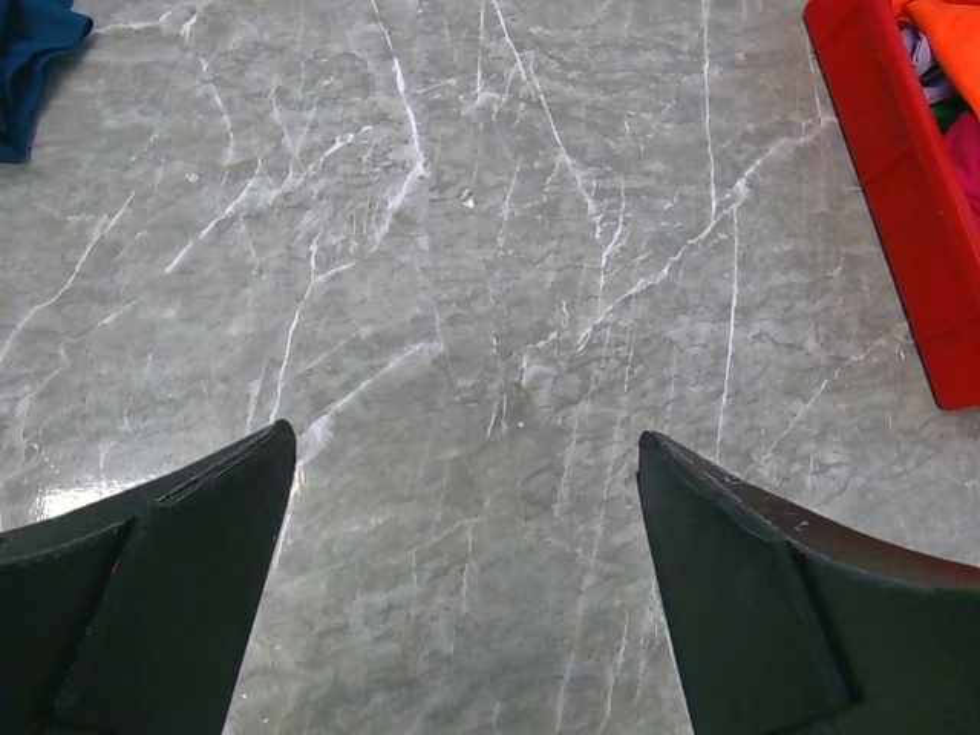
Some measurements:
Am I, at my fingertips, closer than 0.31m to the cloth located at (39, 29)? Nope.
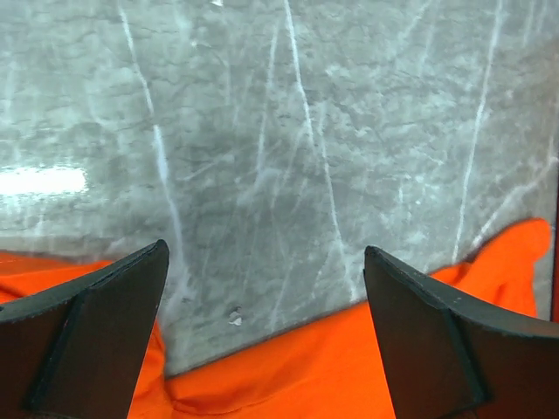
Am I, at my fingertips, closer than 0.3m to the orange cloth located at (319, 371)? Yep.
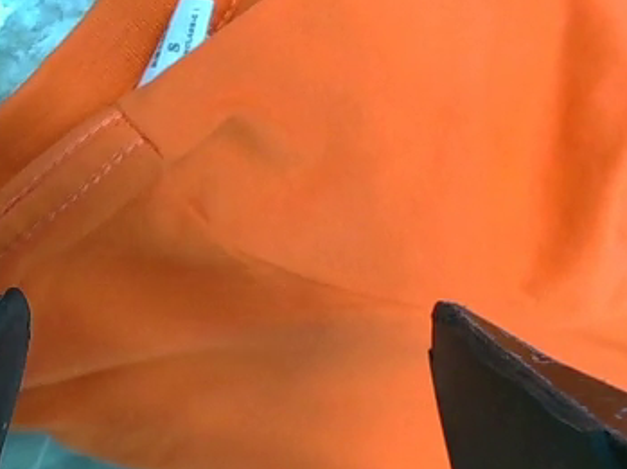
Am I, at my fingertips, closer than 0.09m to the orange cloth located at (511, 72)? Nope.
